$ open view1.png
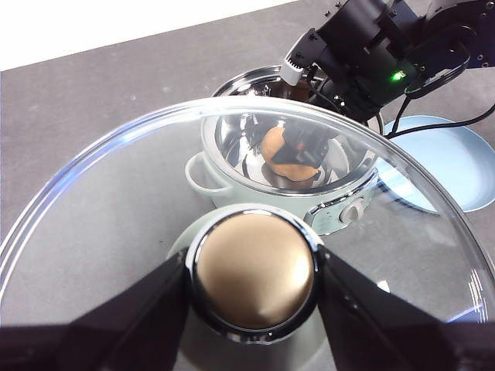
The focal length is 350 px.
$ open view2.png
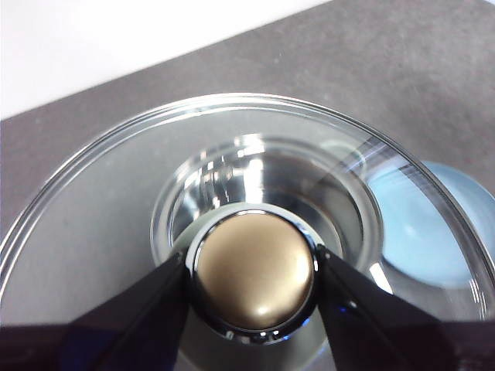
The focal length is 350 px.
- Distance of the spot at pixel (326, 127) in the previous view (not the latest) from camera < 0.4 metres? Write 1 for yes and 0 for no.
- 1
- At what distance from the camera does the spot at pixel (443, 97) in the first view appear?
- It's roughly 0.680 metres from the lens.
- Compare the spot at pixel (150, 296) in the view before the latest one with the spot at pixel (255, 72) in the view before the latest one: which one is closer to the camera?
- The spot at pixel (150, 296) in the view before the latest one is closer.
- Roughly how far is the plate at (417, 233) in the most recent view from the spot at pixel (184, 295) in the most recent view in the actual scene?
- ~0.462 metres
